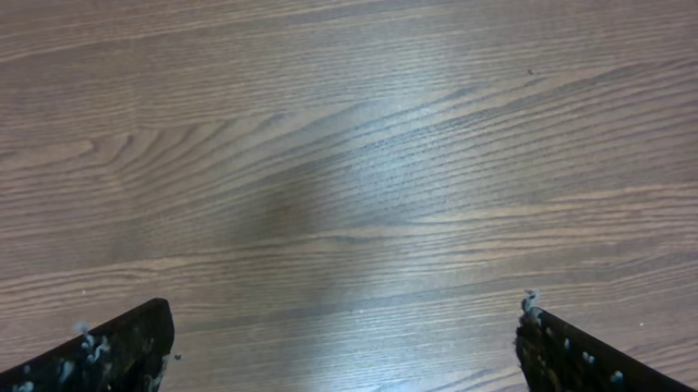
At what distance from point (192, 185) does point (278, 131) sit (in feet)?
0.326

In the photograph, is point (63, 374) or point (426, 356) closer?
point (63, 374)

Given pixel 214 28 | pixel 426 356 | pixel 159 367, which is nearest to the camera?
pixel 159 367

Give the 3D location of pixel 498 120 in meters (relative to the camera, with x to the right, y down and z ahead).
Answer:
(0.145, -0.074, 0.345)

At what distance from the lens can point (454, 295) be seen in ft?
1.164

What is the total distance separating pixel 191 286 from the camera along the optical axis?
34.9cm

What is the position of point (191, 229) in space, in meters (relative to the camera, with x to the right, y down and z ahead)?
(-0.156, 0.032, 0.346)

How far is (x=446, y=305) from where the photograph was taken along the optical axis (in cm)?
35.5

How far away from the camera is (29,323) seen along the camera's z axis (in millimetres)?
348

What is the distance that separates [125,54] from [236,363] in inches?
12.62

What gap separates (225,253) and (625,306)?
0.409m

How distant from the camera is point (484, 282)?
35.4cm

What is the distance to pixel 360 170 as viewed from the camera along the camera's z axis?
0.346m

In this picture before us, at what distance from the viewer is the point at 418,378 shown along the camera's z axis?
360 mm

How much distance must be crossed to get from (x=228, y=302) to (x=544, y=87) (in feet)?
1.235

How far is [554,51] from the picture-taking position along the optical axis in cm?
34.2

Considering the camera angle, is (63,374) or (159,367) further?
(159,367)

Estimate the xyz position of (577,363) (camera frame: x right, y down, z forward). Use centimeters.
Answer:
(4.7, 3.4, 7.2)

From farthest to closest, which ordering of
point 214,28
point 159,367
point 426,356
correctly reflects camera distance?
point 426,356 → point 214,28 → point 159,367

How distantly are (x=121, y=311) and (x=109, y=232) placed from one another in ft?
0.263

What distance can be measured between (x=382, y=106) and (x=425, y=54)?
0.065 meters

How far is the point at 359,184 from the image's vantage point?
34.7cm

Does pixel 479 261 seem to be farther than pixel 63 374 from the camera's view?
Yes
